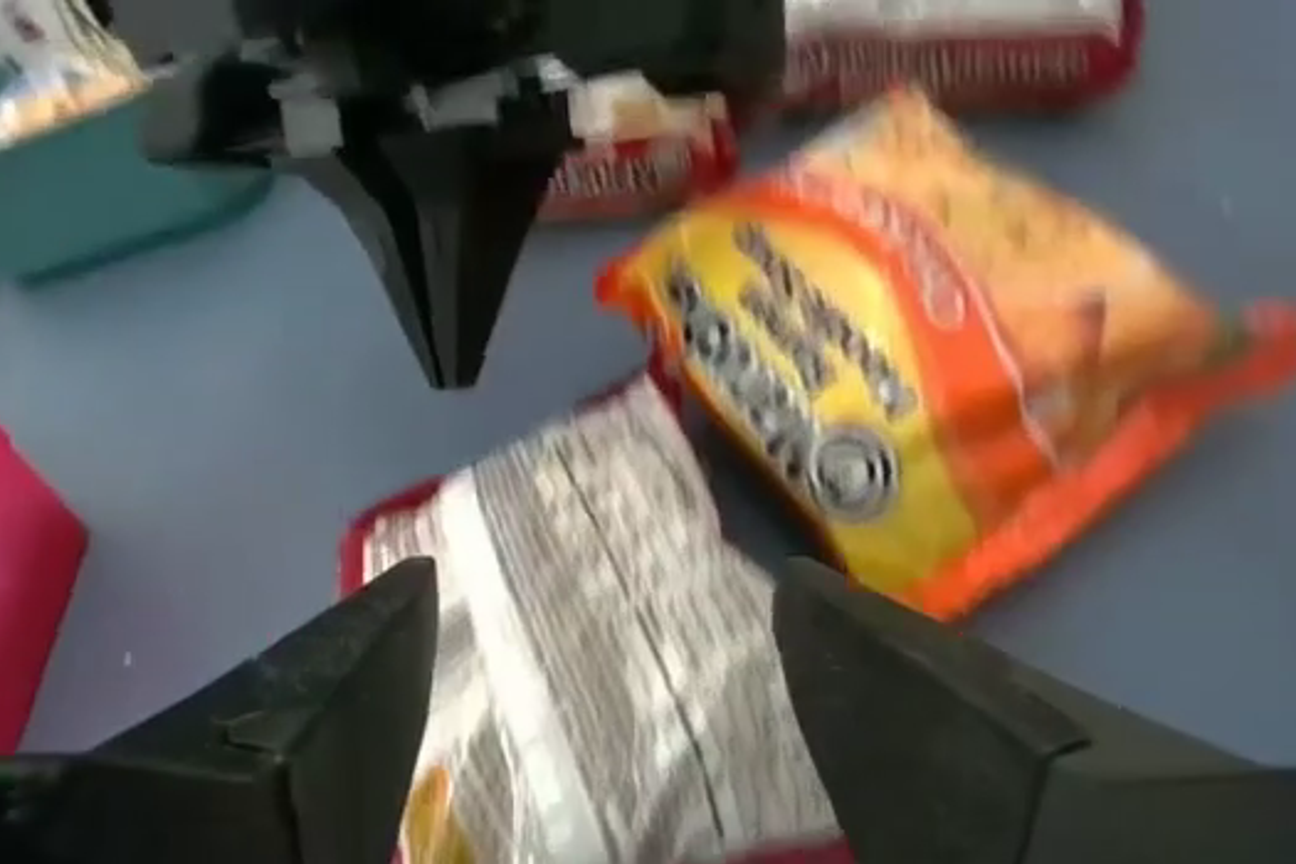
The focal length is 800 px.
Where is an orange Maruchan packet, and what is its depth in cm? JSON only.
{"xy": [941, 346], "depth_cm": 18.1}
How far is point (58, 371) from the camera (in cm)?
38.4
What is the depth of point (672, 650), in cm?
15.2
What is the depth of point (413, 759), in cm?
9.3
